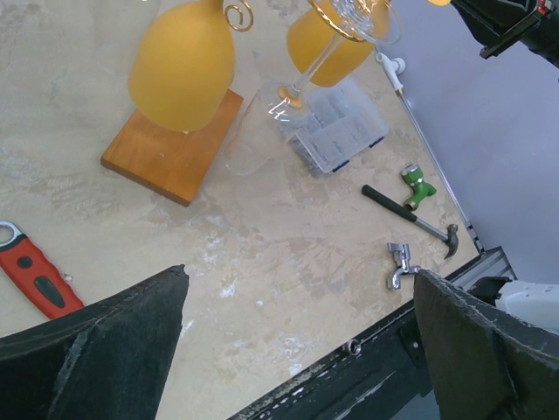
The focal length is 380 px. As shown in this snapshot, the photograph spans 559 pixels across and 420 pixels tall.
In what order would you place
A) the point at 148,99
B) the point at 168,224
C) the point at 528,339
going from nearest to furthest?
the point at 528,339, the point at 148,99, the point at 168,224

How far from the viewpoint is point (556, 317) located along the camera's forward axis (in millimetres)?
452

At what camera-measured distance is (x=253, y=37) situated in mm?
721

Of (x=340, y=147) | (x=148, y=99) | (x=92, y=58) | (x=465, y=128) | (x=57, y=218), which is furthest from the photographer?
(x=465, y=128)

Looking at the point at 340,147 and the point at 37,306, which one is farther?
the point at 340,147

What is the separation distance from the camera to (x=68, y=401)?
0.264 ft

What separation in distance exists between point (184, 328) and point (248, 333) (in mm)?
83

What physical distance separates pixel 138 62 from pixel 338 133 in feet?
1.338

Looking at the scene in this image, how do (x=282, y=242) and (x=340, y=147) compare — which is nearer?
(x=282, y=242)

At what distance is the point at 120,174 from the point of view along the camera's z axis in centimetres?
51.0

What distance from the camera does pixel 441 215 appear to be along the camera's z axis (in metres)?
0.771

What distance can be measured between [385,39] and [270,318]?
383mm

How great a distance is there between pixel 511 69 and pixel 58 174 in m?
0.807

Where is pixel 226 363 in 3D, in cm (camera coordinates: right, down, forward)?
(-6.5, 19.3, 47.8)

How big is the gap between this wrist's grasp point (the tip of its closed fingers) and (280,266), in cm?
41.8

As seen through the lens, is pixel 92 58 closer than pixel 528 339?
No

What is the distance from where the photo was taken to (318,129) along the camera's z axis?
0.648 m

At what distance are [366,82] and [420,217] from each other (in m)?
0.325

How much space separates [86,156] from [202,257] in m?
0.193

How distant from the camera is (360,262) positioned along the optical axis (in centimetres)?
62.9

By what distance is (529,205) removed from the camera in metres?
0.743

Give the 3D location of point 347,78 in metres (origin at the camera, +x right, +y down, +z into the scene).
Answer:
(0.135, -0.261, 0.735)

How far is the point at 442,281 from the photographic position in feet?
0.387

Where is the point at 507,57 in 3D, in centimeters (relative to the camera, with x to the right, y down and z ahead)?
(46.0, -31.0, 71.1)

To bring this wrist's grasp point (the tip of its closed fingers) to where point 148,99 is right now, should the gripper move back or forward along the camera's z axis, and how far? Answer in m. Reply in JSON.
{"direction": "forward", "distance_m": 0.185}

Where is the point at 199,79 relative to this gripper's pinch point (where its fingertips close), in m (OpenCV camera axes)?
(-0.072, -0.130, 0.161)

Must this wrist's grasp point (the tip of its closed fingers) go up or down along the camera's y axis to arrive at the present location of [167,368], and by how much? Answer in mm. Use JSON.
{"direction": "down", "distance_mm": 28}
